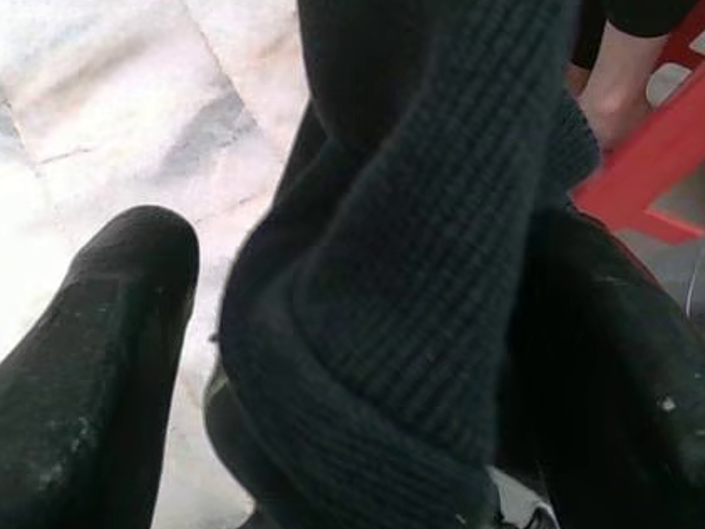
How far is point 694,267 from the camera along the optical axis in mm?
363

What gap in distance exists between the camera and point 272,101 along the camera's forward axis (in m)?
1.007

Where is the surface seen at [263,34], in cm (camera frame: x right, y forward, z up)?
(-14.2, 106.1, 36.9)

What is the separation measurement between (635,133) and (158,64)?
2.207 feet

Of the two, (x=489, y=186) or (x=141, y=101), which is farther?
(x=141, y=101)

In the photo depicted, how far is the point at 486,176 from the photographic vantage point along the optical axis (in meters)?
0.063

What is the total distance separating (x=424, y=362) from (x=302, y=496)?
0.056 feet

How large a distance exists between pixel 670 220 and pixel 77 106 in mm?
838

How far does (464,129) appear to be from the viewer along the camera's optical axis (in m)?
0.062

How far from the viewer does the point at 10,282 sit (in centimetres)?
82.6

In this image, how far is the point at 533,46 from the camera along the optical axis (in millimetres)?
61

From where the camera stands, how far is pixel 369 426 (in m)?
0.063

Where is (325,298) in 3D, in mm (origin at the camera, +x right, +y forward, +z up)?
(-3, 69, -3)

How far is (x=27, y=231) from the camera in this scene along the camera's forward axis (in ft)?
2.812

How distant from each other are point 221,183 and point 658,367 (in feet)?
2.956

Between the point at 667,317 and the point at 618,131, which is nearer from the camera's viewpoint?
the point at 667,317

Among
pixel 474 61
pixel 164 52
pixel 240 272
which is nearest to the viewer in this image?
pixel 474 61

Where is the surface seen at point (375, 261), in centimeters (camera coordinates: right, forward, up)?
(0.2, 6.6, 0.0)

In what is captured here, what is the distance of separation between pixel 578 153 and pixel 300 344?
0.042m

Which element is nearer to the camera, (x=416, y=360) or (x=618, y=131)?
(x=416, y=360)

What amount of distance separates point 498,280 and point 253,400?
27 millimetres

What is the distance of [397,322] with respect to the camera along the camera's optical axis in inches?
2.58

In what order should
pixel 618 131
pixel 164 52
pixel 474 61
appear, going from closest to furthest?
1. pixel 474 61
2. pixel 618 131
3. pixel 164 52
